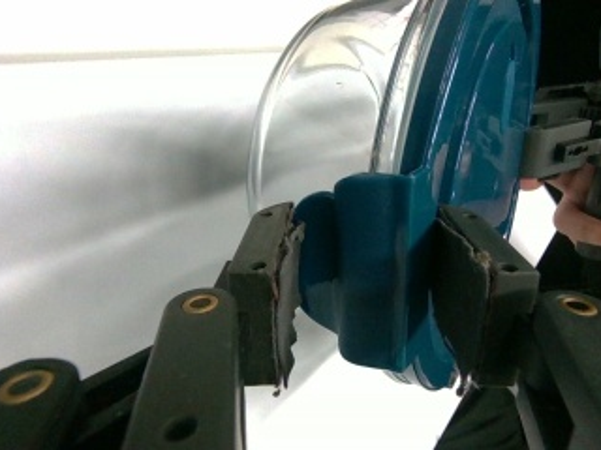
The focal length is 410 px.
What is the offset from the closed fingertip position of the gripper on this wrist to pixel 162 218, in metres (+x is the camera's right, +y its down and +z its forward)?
(-0.083, -0.011, 0.088)

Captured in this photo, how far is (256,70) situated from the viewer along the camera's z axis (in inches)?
11.41

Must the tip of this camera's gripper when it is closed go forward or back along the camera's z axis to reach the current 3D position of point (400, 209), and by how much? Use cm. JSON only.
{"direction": "back", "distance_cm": 2.3}

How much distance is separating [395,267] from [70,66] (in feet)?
0.643

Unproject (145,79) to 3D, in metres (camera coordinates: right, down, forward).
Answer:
(-0.086, -0.081, 0.232)

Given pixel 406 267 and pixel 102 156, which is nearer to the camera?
pixel 406 267

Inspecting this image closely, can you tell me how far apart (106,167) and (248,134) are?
9.1 centimetres

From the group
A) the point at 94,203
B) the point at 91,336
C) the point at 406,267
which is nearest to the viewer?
the point at 406,267

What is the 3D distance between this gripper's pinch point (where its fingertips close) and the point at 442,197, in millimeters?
29

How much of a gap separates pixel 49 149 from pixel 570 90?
11.42 inches

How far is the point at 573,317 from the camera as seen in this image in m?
0.062

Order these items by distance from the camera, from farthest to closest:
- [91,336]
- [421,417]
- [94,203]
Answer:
[421,417] > [94,203] > [91,336]

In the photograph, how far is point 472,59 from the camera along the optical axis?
10.6cm

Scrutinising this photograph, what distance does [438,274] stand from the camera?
0.098m

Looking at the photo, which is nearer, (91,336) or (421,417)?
(91,336)

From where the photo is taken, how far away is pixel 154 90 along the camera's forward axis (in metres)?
0.232

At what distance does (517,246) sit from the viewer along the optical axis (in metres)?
0.396

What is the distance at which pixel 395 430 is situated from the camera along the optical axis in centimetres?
22.0

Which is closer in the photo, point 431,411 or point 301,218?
point 301,218

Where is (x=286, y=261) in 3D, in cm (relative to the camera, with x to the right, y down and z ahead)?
(-0.3, 0.8, 8.6)

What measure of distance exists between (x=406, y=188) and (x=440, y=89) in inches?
1.08

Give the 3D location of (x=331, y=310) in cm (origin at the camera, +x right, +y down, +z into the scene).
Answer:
(0.9, 2.4, 11.3)

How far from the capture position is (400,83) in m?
0.099

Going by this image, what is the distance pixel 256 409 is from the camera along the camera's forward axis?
185 mm

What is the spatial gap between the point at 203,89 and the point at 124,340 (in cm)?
15.6

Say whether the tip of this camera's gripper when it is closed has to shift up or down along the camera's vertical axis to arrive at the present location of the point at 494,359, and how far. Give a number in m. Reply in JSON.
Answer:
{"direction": "down", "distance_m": 0.018}

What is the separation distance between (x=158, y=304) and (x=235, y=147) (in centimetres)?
10.7
